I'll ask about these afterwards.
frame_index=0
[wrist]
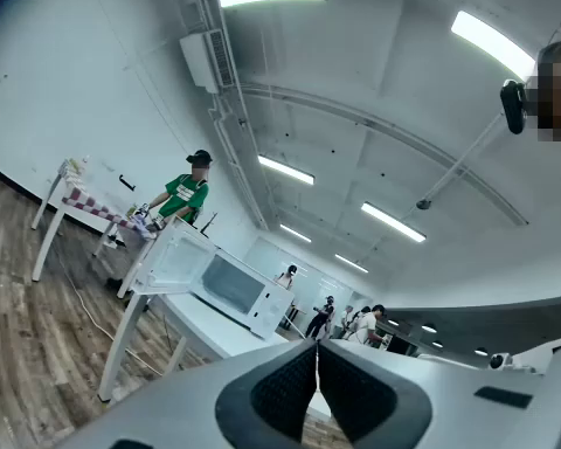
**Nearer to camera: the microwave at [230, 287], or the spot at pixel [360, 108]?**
the microwave at [230, 287]

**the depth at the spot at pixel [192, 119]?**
about 304 centimetres

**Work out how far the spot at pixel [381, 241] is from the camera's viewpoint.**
about 430 centimetres

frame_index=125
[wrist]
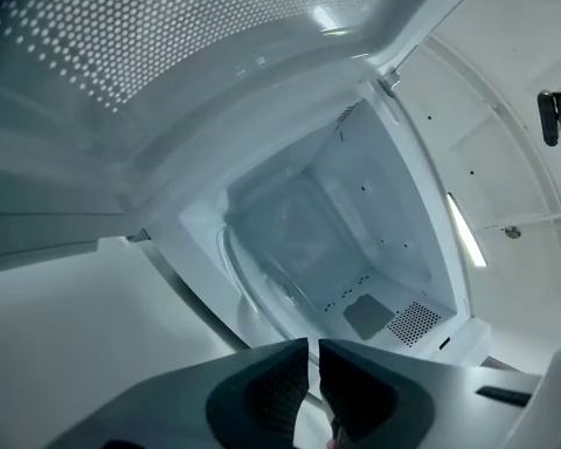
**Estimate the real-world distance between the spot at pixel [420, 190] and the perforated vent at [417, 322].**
about 19 centimetres

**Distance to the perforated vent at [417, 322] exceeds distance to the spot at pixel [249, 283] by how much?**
about 4 centimetres

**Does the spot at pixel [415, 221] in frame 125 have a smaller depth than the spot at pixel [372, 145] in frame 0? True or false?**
true

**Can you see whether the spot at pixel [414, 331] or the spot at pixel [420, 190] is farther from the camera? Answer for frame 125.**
the spot at pixel [414, 331]

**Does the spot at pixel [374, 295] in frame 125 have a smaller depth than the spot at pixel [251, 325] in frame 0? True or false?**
true

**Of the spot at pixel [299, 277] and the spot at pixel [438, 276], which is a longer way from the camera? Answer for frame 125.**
the spot at pixel [299, 277]

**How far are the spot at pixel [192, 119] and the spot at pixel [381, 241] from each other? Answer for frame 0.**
about 515 centimetres

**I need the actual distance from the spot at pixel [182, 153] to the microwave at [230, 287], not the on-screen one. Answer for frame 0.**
about 332 centimetres

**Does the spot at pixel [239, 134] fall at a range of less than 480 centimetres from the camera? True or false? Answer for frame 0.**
true

